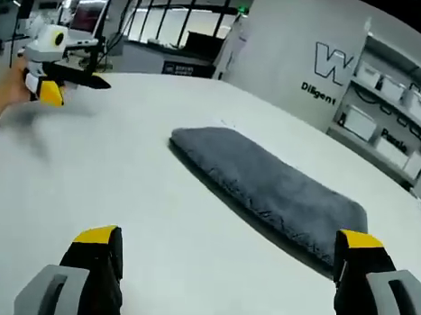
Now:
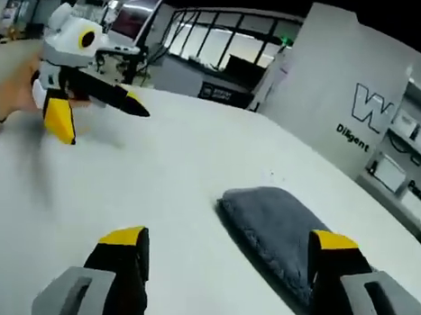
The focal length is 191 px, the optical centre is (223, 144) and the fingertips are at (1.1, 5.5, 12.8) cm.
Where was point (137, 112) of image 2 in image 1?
[102, 85]
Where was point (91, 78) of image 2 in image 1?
[65, 68]
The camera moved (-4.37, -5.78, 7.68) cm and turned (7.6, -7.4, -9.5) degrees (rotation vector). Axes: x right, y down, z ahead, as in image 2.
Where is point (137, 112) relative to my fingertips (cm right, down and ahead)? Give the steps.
Match in image 1: (102, 85)
Lens distortion: too large to triangulate
Depth ≈ 26.2 cm
Right of the camera ≈ -12.9 cm
Down from the camera ≈ -4.9 cm
From the fingertips = (right, down, depth) - fingertips = (-12.9, -4.9, 26.2) - (1.1, 5.5, 12.8) = (-14.0, -10.4, 13.4) cm
Would the fingertips close on that exact spot? no
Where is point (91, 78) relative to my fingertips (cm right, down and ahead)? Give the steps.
Match in image 1: (65, 68)
Lens distortion: too large to triangulate
Depth ≈ 21.4 cm
Right of the camera ≈ -19.0 cm
Down from the camera ≈ -9.6 cm
From the fingertips = (right, down, depth) - fingertips = (-19.0, -9.6, 21.4) - (1.1, 5.5, 12.8) = (-20.1, -15.1, 8.6) cm
Would the fingertips close on that exact spot? no
